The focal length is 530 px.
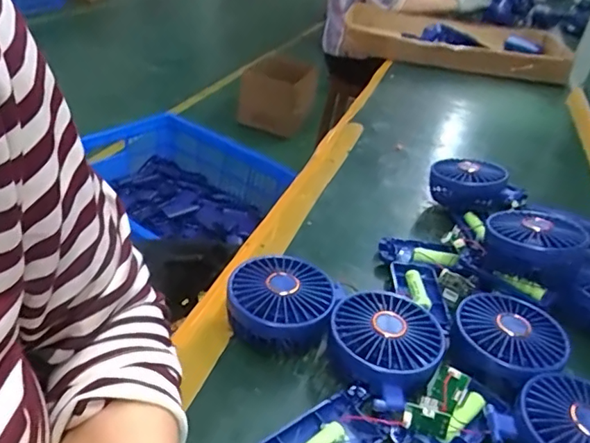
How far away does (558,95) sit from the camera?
3.786ft

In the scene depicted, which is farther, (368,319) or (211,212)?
(211,212)

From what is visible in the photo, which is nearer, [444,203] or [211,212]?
[444,203]

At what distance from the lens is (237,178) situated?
1572mm

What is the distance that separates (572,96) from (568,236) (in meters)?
0.81

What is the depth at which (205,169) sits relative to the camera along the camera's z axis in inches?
64.77

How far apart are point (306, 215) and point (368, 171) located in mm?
145

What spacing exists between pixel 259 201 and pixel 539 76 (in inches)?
30.36

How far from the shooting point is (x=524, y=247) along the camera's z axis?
1.549 ft

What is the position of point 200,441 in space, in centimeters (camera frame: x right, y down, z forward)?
(-6.3, 14.7, 35.5)

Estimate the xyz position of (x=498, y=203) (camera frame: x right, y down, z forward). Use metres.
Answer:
(0.242, -0.021, 0.634)

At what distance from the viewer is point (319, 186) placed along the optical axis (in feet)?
2.23

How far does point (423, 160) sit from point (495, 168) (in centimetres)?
16.7

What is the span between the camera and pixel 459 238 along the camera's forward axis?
0.53m

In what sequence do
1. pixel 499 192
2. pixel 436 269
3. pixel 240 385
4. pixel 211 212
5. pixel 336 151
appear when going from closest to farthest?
pixel 240 385, pixel 436 269, pixel 499 192, pixel 336 151, pixel 211 212

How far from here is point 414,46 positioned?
1255 millimetres

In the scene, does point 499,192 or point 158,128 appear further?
point 158,128

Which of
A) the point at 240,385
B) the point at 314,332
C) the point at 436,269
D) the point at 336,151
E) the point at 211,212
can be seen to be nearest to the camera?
the point at 240,385

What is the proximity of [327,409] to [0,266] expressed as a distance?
0.24 metres

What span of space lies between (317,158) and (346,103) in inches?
56.62

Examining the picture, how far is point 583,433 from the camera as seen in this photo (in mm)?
348

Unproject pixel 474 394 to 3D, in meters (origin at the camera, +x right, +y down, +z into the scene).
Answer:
(0.134, 0.129, 0.397)

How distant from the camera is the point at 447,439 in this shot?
1.204 ft
